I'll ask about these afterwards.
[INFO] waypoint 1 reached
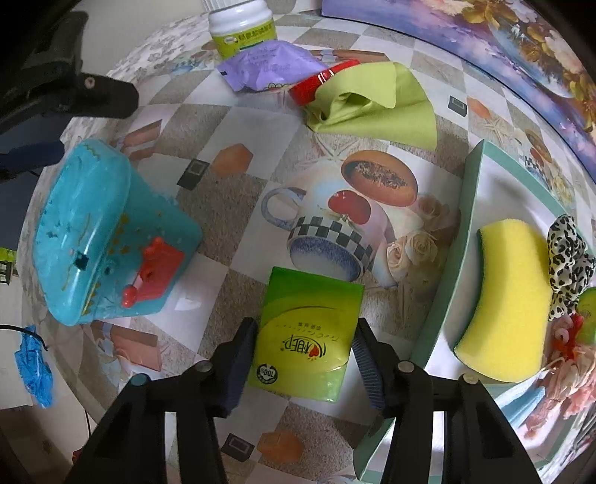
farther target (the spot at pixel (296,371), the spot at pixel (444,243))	spot at pixel (444,243)
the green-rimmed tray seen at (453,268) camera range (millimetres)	106
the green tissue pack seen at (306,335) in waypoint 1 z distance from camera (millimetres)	103
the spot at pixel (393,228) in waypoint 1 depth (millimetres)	131
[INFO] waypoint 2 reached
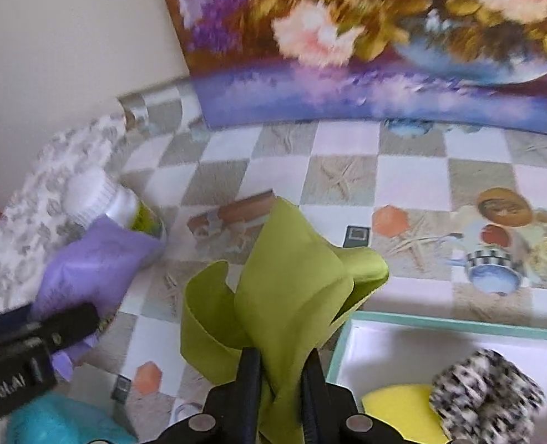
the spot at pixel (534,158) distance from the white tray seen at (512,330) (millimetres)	188
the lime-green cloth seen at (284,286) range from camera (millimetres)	126
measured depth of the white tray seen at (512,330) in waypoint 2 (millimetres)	169
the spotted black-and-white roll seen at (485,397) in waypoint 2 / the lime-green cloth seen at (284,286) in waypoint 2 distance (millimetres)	122
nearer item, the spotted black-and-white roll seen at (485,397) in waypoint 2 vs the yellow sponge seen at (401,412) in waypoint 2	spotted black-and-white roll
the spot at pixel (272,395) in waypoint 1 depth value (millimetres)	123
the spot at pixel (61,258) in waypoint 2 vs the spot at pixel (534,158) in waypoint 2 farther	spot at pixel (534,158) in waypoint 2
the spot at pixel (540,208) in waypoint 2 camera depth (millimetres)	229
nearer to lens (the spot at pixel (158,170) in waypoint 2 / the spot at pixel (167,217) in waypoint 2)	spot at pixel (167,217) in waypoint 2
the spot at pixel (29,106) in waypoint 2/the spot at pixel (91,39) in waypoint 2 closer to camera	spot at pixel (91,39) in waypoint 2
